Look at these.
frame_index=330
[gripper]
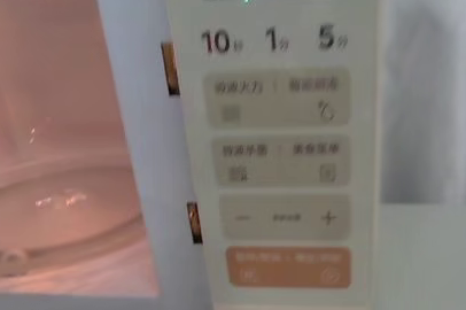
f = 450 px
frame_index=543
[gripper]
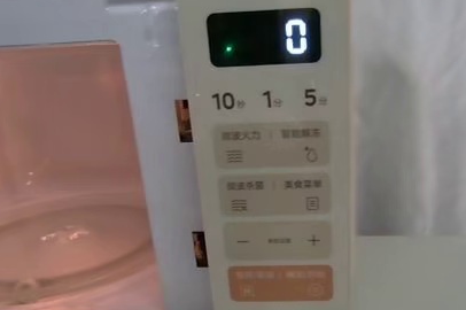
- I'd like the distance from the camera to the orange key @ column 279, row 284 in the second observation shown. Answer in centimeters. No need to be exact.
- About 26 centimetres from the camera.
